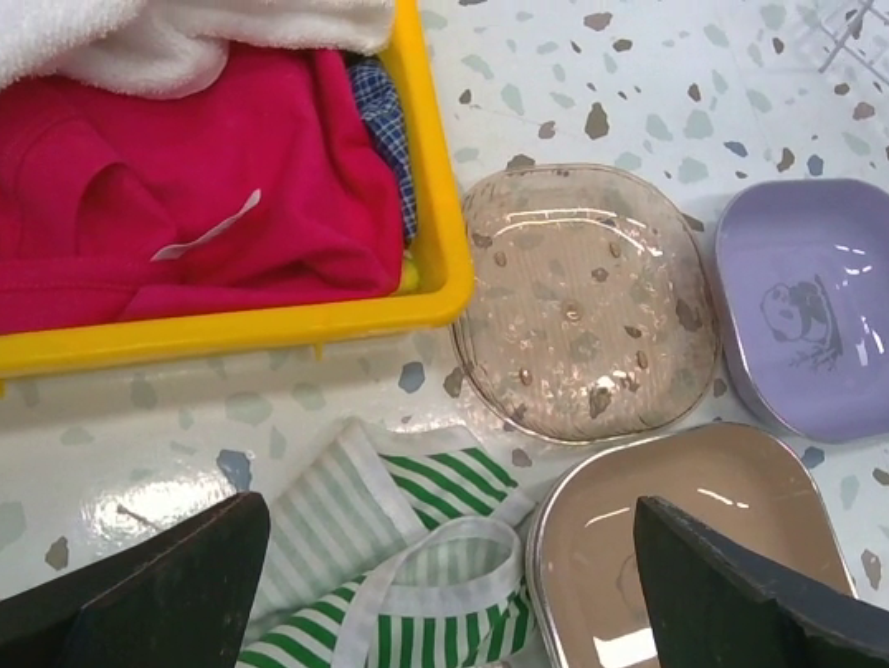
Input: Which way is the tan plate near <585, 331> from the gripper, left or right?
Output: It's right for the tan plate near <585, 331>.
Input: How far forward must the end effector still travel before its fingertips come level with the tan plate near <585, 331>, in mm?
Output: Estimated 171 millimeters.
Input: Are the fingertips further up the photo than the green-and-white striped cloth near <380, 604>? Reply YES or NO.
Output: YES.
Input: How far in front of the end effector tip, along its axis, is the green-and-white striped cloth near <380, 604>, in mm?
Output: Something like 27 millimeters.
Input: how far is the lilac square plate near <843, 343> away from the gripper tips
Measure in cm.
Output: About 32.0 centimeters from the lilac square plate near <843, 343>.
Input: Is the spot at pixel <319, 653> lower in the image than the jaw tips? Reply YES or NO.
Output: YES.
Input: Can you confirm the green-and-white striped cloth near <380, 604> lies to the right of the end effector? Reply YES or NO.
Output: NO.
